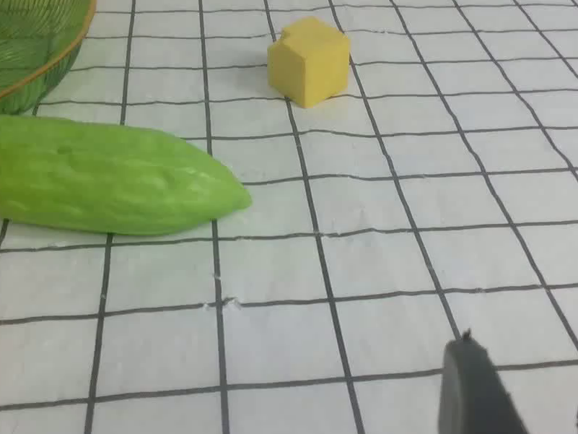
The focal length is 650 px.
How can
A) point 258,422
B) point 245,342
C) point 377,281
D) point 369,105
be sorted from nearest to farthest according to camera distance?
point 258,422
point 245,342
point 377,281
point 369,105

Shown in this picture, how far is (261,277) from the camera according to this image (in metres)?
0.29

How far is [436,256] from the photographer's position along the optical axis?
302mm

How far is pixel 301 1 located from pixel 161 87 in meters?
0.15

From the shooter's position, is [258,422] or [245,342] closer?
[258,422]

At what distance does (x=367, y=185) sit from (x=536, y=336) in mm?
113

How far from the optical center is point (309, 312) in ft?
0.90

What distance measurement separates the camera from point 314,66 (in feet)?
1.23

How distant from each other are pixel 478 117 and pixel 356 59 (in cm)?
9.3

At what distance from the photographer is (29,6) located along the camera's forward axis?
441 mm

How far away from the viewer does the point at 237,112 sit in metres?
0.38

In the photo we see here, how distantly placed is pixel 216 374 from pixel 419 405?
3.03 inches

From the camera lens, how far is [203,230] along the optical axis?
0.31m

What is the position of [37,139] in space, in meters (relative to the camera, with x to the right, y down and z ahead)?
(-0.109, -0.034, 0.283)

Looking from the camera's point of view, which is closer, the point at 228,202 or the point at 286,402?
the point at 286,402

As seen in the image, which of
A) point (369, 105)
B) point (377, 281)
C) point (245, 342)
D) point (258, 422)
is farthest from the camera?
point (369, 105)

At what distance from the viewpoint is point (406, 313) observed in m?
0.28

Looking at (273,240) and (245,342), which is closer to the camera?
(245,342)

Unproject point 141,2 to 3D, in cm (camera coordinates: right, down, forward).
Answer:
(-10.8, -15.7, 48.3)

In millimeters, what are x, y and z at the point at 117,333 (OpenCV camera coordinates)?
(-69, 47, 261)

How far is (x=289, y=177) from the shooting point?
13.42 inches

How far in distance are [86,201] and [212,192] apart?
0.05 meters

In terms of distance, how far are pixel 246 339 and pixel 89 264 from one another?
0.08 meters
